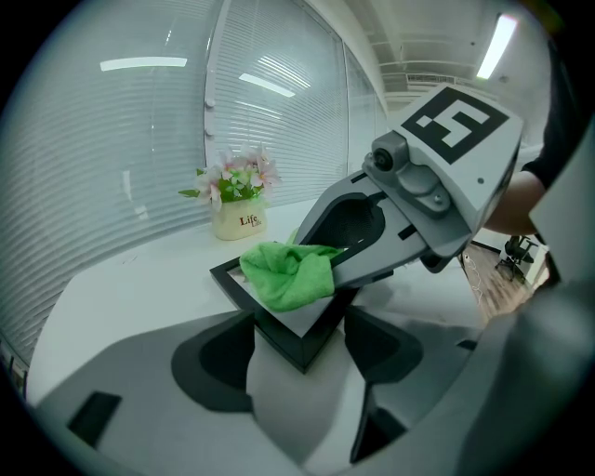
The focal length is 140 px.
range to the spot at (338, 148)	0.882 metres
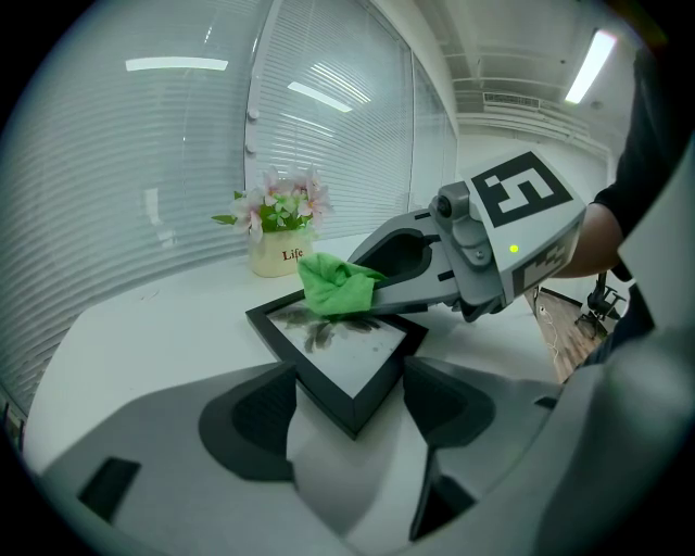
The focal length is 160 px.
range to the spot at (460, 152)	1.940 metres
